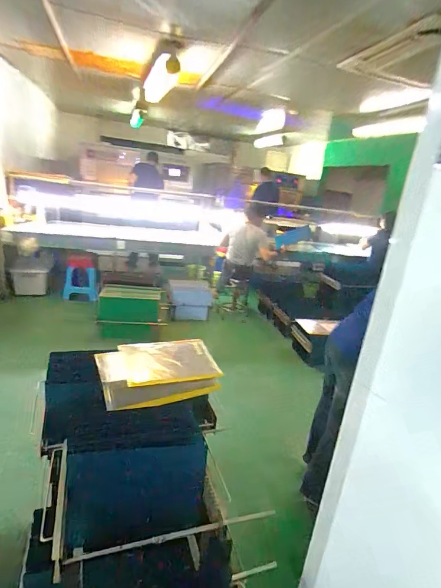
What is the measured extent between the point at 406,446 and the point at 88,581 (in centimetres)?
96.5

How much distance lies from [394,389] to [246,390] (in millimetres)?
2128

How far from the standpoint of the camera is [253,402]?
9.009 ft

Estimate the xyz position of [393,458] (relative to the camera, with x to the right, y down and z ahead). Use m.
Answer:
(0.407, 0.387, 0.815)

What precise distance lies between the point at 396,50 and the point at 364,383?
1.705m

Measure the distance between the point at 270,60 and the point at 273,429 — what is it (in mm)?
2476

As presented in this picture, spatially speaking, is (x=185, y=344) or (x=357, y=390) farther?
(x=185, y=344)

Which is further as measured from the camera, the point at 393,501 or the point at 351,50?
the point at 351,50

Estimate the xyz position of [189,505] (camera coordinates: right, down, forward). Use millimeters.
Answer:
(-96, 656, 1075)

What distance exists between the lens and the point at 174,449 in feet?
3.867

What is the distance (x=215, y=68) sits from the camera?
2.506 meters

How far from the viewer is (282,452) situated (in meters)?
2.338

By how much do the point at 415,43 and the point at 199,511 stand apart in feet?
7.046

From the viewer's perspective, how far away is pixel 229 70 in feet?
8.244

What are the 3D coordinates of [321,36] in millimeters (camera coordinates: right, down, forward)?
(514, -1312, 1762)

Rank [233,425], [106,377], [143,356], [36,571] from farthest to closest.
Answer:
[233,425], [143,356], [106,377], [36,571]

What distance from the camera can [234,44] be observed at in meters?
1.999

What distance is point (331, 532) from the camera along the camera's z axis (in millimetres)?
921

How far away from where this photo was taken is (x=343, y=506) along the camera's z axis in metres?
0.903

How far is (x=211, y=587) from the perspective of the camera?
3.207 ft

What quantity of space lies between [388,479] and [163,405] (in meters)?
0.801

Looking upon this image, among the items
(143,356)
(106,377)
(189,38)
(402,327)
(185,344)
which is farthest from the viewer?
(189,38)
